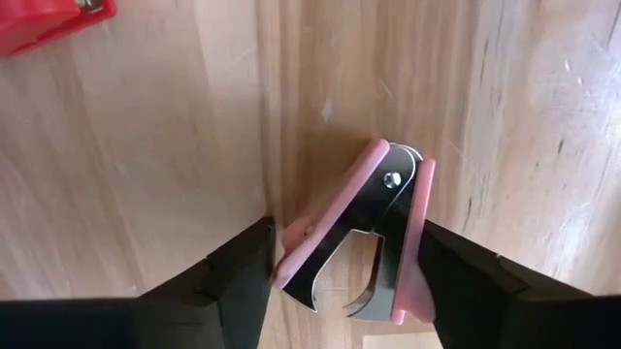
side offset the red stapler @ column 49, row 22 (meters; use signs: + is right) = -0.076
